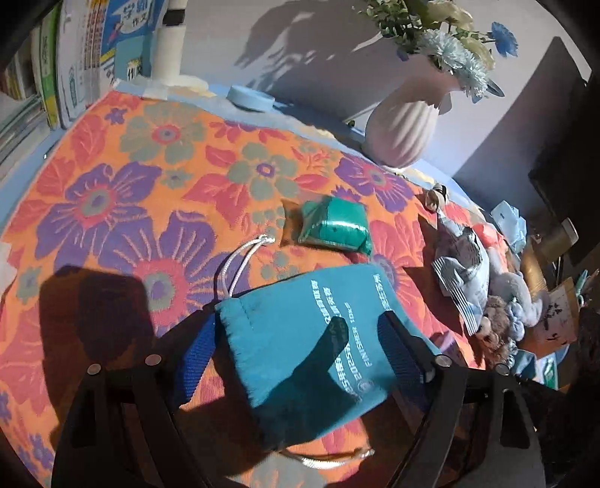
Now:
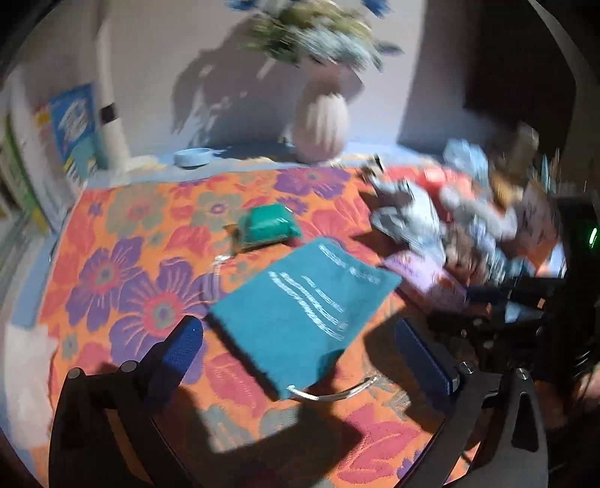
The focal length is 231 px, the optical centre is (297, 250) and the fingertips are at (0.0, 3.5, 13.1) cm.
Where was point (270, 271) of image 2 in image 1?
[314, 281]
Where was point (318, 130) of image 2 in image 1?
[403, 132]
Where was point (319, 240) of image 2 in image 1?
[376, 267]
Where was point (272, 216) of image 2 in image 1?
[349, 218]
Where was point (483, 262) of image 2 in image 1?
[508, 344]
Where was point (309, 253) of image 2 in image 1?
[360, 276]
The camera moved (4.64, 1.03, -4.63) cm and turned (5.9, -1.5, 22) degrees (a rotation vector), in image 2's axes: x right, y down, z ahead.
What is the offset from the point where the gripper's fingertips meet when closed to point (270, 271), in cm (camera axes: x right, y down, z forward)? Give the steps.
Same point in image 1: (314, 281)
Lens distortion: small
With the camera's turn undone = (314, 281) rotated by (-5.9, 1.5, -22) degrees = (335, 295)
Parallax in x = 335 - 270 = 65 px
Pixels from centre = 335 - 297 = 38 px
Depth = (focal length · move right - pixels from centre · move ahead) / parallax = (231 · 4.64 - 38 · (-4.63)) / 65 = (1071.84 - (-175.94)) / 65 = 1247.78 / 65 = 19.2 cm
Right of the camera = (x - centre x) · depth / focal length = (270 - 297) · 19.2 / 231 = -2.2 cm
Down from the camera = (y - centre y) · depth / focal length = (271 - 250) · 19.2 / 231 = 1.7 cm
From the fingertips = (right, down, depth) - fingertips = (-2.2, 1.7, 19.2) - (0.0, 3.5, 13.1) = (-2.2, -1.8, 6.1) cm
Is that point where the fingertips would close? no
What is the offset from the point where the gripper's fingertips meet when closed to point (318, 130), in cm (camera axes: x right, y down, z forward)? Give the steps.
Same point in image 1: (403, 132)
Lens distortion: too large to triangulate
Depth by eye ≈ 29.5 cm
Right of the camera ≈ 3.0 cm
Down from the camera ≈ -17.0 cm
From the fingertips = (right, down, depth) - fingertips = (3.0, -17.0, 29.5) - (0.0, 3.5, 13.1) = (3.0, -20.5, 16.4) cm
Is that point where the fingertips would close? no
